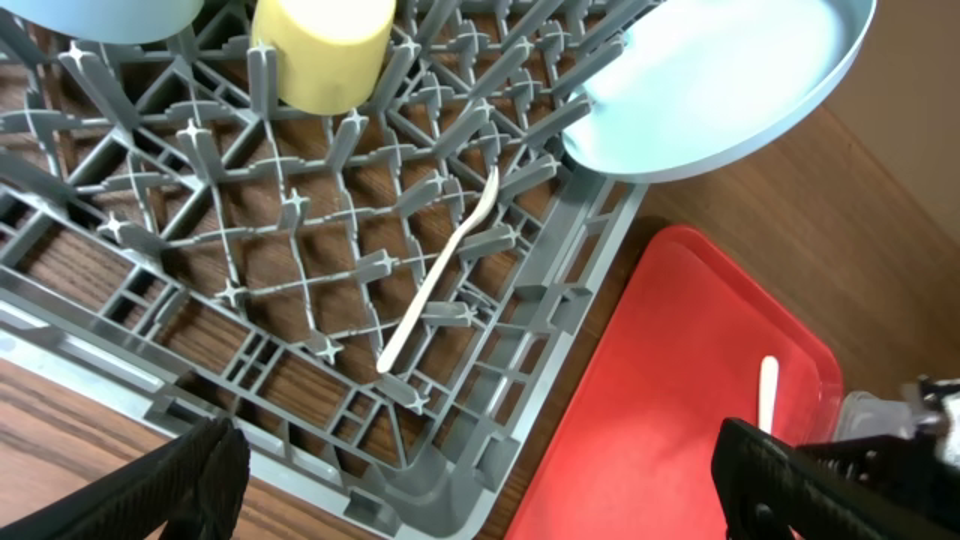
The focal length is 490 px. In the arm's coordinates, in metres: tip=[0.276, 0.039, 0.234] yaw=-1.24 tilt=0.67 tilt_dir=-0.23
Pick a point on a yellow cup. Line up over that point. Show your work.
Yellow cup: pixel (324, 54)
Going straight down, the gripper lands at: (337, 355)
Error right in the picture: about -0.021 m
Error up in the picture: about 0.153 m
Picture right, in the arm's axes = (cos(yaw), sin(yaw)) = (cos(-1.24), sin(-1.24)) = (0.325, -0.946)
Picture up, in the arm's axes = (-sin(yaw), cos(yaw)) = (0.946, 0.325)
Move = error right * picture right + error up * picture up = -0.021 * (0.325, -0.946) + 0.153 * (0.946, 0.325) = (0.138, 0.070) m
Goal = tip + move = (0.276, 0.039) + (0.138, 0.070) = (0.414, 0.109) m
Length of the move = sqrt(0.138^2 + 0.070^2) = 0.155 m
Already lined up (within 0.02 m)? 0.155 >= 0.02, so no
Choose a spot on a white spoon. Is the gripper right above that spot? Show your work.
White spoon: pixel (432, 282)
Going straight down, the gripper lands at: (337, 355)
Error right in the picture: about 0.057 m
Error up in the picture: about 0.047 m
Picture right, in the arm's axes = (cos(yaw), sin(yaw)) = (cos(-1.24), sin(-1.24)) = (0.325, -0.946)
Picture up, in the arm's axes = (-sin(yaw), cos(yaw)) = (0.946, 0.325)
Move = error right * picture right + error up * picture up = 0.057 * (0.325, -0.946) + 0.047 * (0.946, 0.325) = (0.063, -0.039) m
Goal = tip + move = (0.276, 0.039) + (0.063, -0.039) = (0.339, 0.000) m
Length of the move = sqrt(0.063^2 + (-0.039)^2) = 0.074 m
Lined up (within 0.02 m)? 0.074 >= 0.02, so no
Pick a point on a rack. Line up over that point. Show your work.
Rack: pixel (495, 465)
Going straight down, the gripper lands at: (337, 355)
Error right in the picture: about 0.078 m
Error up in the picture: about -0.056 m
Picture right, in the arm's axes = (cos(yaw), sin(yaw)) = (cos(-1.24), sin(-1.24)) = (0.325, -0.946)
Picture up, in the arm's axes = (-sin(yaw), cos(yaw)) = (0.946, 0.325)
Move = error right * picture right + error up * picture up = 0.078 * (0.325, -0.946) + (-0.056) * (0.946, 0.325) = (-0.028, -0.092) m
Goal = tip + move = (0.276, 0.039) + (-0.028, -0.092) = (0.248, -0.053) m
Length of the move = sqrt((-0.028)^2 + (-0.092)^2) = 0.096 m
Already lined up (within 0.02 m)? 0.096 >= 0.02, so no
